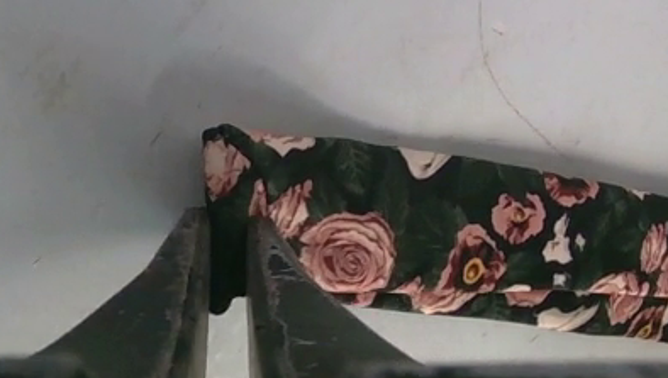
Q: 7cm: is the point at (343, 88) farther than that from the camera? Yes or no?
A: yes
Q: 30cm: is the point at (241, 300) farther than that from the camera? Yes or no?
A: no
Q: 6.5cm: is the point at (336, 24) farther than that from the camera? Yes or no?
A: yes
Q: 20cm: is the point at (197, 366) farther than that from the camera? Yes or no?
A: no
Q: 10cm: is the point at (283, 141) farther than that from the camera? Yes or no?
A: yes
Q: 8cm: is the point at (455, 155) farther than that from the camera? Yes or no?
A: yes
